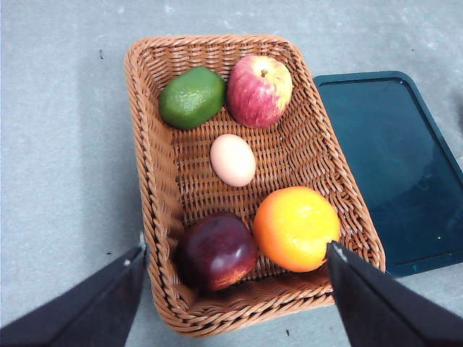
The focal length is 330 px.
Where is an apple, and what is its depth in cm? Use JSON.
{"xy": [259, 90], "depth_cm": 33.4}
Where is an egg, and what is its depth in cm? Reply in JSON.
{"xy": [232, 155], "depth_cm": 32.6}
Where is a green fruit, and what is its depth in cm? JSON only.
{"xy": [193, 97], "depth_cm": 33.6}
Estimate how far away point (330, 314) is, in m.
0.323
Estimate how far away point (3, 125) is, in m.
0.355
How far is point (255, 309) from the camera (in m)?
0.249
